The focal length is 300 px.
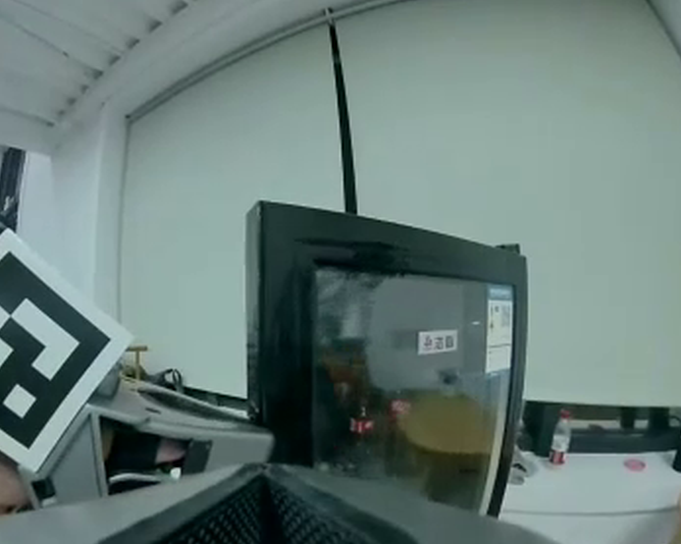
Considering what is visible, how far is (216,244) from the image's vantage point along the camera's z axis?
152.0 centimetres

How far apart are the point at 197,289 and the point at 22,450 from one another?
1.652 metres

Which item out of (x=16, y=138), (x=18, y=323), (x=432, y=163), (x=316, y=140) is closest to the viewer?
(x=18, y=323)

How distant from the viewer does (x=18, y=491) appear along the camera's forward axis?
0.053 meters

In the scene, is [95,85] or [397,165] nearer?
[397,165]

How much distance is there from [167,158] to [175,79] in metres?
0.584

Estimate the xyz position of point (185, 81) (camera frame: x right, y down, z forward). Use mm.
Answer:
(-969, -1335, 1684)

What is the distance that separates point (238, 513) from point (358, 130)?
147.6 centimetres

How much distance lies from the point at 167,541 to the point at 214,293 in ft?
5.237

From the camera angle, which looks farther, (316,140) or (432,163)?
(316,140)

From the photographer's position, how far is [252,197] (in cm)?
147.3

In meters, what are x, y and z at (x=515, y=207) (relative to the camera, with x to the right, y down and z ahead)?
(0.682, -0.259, 1.129)

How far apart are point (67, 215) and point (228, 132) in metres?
1.622

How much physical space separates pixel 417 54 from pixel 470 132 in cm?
47.7

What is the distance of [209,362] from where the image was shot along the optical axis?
4.892ft

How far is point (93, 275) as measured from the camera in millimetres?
1621

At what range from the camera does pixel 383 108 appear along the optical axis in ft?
4.335

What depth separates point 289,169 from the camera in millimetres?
1418

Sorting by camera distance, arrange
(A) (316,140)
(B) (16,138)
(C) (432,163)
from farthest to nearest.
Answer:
1. (B) (16,138)
2. (A) (316,140)
3. (C) (432,163)

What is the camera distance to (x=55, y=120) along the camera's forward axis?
73.29 inches

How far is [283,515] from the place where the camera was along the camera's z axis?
80 millimetres

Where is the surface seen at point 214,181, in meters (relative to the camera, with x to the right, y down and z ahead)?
(-0.685, -0.528, 1.553)

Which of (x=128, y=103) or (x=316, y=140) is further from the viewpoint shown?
(x=128, y=103)
